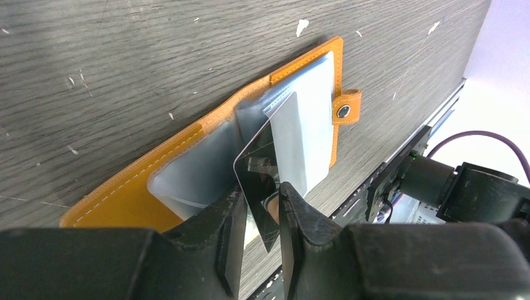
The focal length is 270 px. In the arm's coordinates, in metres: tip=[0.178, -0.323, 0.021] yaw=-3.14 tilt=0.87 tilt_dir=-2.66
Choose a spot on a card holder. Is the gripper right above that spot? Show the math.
Card holder: at (120, 205)
Where the gripper would land: (260, 184)
Error right in the picture ≈ -0.068 m
Error up in the picture ≈ 0.022 m, after correcting for the viewing angle (in raw pixels, the point is below the landing spot)
Picture right, in the arm's axes = (cos(yaw), sin(yaw)) = (cos(-3.14), sin(-3.14)) = (-1.000, -0.002)
Picture up, in the arm's axes = (-sin(yaw), cos(yaw)) = (0.002, -1.000)
Move = error right * picture right + error up * picture up = -0.068 * (-1.000, -0.002) + 0.022 * (0.002, -1.000) = (0.068, -0.022) m
New position = tip + move = (0.178, -0.323) + (0.068, -0.022) = (0.246, -0.345) m
Length of the move = sqrt(0.068^2 + (-0.022)^2) = 0.071 m
Lined up (within 0.02 m)? 0.071 >= 0.02, so no
